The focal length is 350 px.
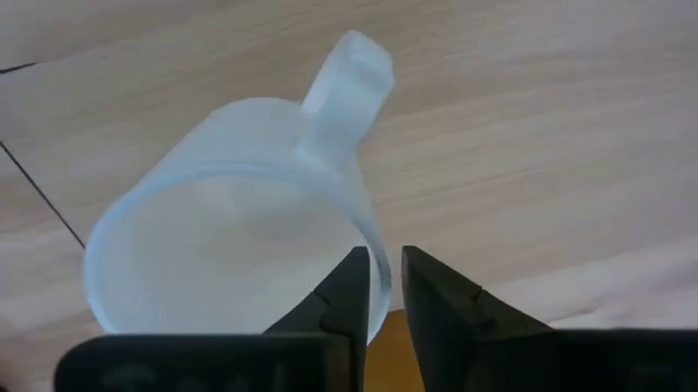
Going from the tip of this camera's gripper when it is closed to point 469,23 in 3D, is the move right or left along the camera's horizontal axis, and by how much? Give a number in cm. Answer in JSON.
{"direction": "right", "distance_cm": 4.5}

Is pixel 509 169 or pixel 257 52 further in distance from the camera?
pixel 509 169

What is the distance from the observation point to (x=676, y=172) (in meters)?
0.214

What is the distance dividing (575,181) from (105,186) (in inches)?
10.71

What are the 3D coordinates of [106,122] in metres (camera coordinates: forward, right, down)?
(0.179, -0.125, -0.039)

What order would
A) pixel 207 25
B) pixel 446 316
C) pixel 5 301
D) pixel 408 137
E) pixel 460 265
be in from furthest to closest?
pixel 5 301 → pixel 460 265 → pixel 408 137 → pixel 207 25 → pixel 446 316

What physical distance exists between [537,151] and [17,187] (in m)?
0.319

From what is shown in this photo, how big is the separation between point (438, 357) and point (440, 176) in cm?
14.0

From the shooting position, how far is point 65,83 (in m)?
0.169

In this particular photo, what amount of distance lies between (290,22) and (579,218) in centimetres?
20.9

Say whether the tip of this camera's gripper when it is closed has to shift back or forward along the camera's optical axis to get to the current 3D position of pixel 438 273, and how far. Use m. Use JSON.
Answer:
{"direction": "back", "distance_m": 0.026}

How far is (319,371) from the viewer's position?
3.6 centimetres

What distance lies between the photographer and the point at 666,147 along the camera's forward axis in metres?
0.203

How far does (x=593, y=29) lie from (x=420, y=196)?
11.7 centimetres

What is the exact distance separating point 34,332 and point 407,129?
0.337m

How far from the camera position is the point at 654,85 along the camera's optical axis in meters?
0.183

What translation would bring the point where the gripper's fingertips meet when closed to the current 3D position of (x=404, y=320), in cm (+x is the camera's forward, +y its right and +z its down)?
(18.2, 3.4, 8.3)

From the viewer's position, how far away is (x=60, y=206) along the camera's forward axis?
20.0 centimetres

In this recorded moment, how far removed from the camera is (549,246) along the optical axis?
0.774 ft

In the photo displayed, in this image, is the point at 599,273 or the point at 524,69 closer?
the point at 524,69

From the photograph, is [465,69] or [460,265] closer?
[465,69]

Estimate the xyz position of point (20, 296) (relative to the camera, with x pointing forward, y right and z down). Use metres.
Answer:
(0.266, -0.251, 0.075)

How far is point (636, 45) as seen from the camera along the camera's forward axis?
0.171m

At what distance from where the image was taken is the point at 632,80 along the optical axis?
0.180m

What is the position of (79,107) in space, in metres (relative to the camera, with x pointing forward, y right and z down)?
(0.174, -0.135, -0.045)

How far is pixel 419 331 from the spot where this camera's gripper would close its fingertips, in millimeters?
27

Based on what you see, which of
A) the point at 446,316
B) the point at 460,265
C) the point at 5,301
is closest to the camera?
the point at 446,316
